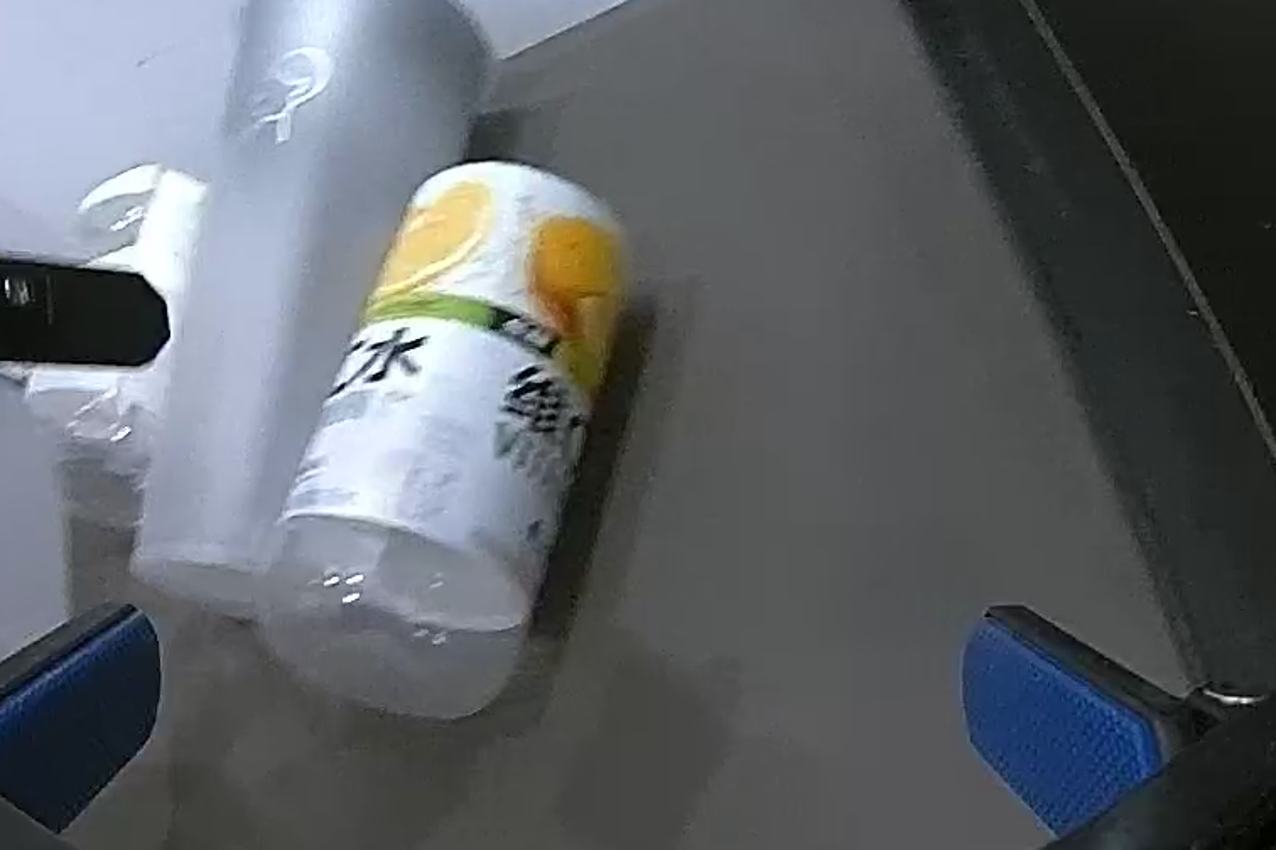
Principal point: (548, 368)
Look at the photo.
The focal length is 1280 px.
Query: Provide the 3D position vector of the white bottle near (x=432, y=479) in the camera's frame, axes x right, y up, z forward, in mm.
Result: (-30, -37, 262)
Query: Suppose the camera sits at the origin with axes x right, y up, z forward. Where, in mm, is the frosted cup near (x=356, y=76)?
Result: (-62, 63, 352)
